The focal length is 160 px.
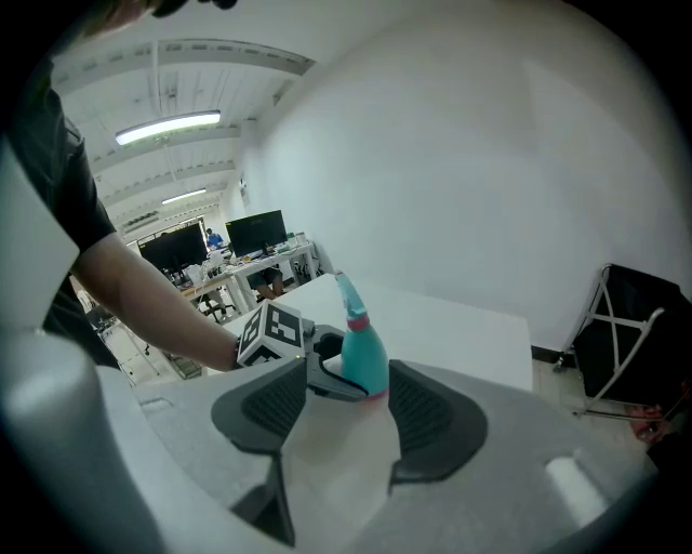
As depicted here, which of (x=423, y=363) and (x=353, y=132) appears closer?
(x=423, y=363)

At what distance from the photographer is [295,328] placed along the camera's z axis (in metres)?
0.206

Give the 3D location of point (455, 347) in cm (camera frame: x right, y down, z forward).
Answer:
(23.0, 15.1, 29.5)

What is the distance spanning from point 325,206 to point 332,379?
5.364 ft

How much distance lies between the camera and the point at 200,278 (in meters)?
1.162

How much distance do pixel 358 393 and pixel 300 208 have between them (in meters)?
2.051

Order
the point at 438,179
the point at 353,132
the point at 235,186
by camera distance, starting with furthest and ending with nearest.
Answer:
the point at 235,186 > the point at 353,132 > the point at 438,179

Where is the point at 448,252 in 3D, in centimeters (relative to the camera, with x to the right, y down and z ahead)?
(67.3, -16.5, 98.9)

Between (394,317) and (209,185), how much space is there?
5.762 meters

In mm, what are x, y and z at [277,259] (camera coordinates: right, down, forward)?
(-694, -178, 1537)

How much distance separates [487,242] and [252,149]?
3.102m

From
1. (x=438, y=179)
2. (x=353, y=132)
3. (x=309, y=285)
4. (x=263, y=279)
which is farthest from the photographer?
(x=263, y=279)

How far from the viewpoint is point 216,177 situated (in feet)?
10.542

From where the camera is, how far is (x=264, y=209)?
7.635 feet

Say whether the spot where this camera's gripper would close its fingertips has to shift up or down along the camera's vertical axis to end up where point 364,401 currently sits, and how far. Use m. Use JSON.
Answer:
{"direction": "down", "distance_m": 0.158}

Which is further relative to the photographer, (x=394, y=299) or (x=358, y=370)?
(x=394, y=299)

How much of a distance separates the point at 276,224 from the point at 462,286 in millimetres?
1804

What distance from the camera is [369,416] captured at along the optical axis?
213 mm

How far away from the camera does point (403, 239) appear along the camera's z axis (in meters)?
1.174

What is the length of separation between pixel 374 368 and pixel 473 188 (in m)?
1.067

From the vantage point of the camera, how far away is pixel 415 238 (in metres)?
1.109

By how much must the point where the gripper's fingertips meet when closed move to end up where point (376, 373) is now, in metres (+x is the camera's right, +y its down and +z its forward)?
(0.045, 0.073, 0.087)

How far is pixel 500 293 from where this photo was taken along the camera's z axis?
83.4 centimetres

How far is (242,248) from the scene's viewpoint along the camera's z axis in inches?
56.89

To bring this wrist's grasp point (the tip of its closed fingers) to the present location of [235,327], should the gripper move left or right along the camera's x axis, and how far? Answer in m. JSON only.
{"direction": "left", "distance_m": 0.380}

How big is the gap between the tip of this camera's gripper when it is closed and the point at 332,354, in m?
0.204

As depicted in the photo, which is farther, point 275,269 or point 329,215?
point 275,269
